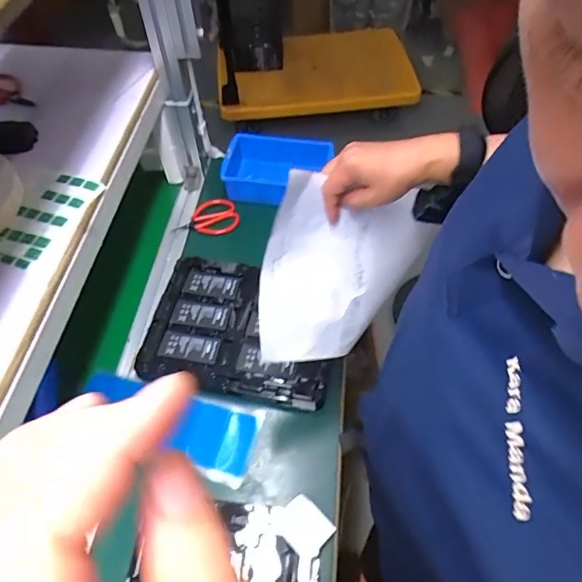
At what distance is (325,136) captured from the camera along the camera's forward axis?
205.8 cm

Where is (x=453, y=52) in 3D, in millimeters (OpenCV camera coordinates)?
(842, -1236, 2476)

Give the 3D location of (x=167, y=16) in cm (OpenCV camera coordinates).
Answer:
(-20.1, -44.9, 78.0)

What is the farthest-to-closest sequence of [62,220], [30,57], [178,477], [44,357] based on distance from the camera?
1. [30,57]
2. [62,220]
3. [44,357]
4. [178,477]

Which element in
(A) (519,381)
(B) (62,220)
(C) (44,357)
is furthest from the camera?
(B) (62,220)

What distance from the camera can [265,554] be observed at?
57.6 centimetres

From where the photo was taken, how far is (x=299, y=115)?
6.849ft

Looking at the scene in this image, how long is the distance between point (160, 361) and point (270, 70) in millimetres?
1877

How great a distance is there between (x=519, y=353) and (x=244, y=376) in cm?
48.9

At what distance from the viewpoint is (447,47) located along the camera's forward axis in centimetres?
247.7

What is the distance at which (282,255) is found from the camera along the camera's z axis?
21.30 inches

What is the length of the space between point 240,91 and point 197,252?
142.5 cm

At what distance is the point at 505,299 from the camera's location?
0.259 m

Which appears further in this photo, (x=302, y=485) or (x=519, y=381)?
(x=302, y=485)

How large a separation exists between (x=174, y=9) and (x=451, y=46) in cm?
213.5

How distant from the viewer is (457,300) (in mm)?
305

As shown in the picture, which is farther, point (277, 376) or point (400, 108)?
point (400, 108)

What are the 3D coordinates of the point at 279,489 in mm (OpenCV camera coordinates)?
(-14, 258, 622)

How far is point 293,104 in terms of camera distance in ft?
7.024

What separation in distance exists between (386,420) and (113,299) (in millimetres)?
598

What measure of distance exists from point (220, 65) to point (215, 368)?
1808 mm

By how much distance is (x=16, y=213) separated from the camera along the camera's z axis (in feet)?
1.949

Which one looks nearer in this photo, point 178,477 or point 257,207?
point 178,477
